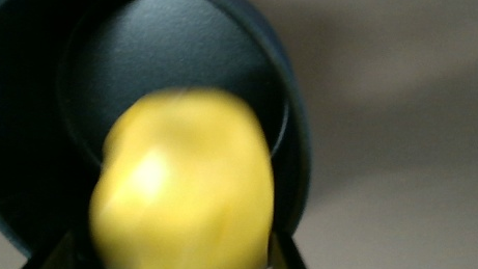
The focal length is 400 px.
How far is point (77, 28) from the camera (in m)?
0.242
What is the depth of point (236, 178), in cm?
15.0
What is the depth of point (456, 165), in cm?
23.2
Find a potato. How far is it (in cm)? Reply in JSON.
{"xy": [185, 192], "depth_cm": 14.6}
